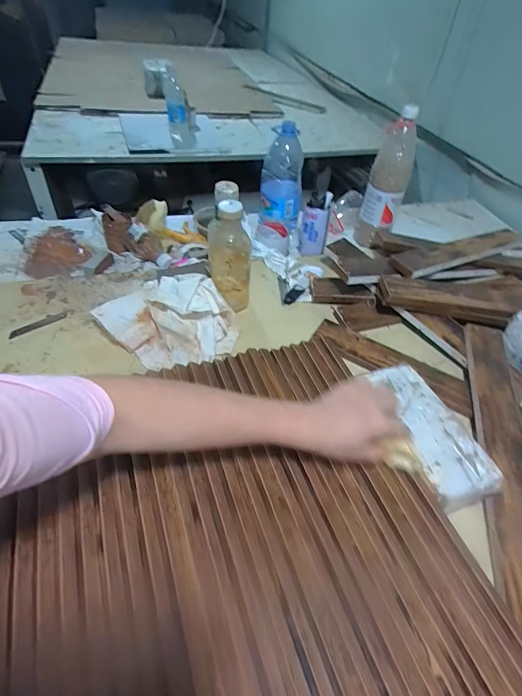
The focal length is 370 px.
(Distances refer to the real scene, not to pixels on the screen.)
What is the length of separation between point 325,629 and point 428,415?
0.299 m

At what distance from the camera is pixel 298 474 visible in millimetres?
455

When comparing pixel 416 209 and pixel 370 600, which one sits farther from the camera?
pixel 416 209

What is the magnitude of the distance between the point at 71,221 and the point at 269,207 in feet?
1.636

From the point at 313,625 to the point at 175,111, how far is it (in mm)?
1337

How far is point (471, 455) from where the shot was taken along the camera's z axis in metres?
0.487

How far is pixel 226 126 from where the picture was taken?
1.483 metres

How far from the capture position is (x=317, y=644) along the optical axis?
350 mm

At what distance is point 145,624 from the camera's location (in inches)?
13.95

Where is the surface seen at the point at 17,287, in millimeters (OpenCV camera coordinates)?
(-489, -121, 749)

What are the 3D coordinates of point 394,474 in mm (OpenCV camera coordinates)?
(164, 155, 457)

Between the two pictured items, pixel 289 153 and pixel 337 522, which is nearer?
pixel 337 522

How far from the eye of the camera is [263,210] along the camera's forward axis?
954mm

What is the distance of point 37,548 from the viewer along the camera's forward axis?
1.245 feet

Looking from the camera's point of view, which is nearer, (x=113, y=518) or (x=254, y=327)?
(x=113, y=518)

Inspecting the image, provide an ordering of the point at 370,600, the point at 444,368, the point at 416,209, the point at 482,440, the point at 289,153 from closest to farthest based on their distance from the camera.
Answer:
the point at 370,600 → the point at 482,440 → the point at 444,368 → the point at 289,153 → the point at 416,209

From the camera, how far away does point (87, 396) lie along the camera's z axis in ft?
1.059

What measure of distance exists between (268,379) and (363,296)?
1.016 feet

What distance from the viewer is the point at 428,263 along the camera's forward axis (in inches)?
29.00

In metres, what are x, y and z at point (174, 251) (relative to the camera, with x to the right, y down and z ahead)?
(-0.204, -0.227, 0.880)

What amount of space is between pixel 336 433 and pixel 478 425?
28.3 centimetres

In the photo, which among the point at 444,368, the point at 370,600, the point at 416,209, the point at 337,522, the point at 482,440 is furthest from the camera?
the point at 416,209

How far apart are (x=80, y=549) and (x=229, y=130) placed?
153.2 cm
